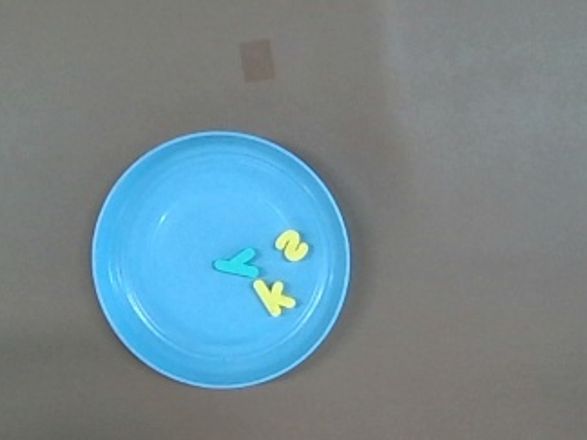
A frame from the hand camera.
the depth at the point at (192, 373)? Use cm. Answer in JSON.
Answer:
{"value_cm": 54.9}
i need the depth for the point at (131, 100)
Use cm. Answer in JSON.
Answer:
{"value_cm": 56.0}
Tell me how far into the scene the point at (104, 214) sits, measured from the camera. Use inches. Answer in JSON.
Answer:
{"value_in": 21.2}
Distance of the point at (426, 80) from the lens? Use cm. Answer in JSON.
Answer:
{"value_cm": 56.0}
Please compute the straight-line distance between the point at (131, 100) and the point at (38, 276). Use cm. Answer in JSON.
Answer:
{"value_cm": 15.8}
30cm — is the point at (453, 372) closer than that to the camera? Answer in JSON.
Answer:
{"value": false}
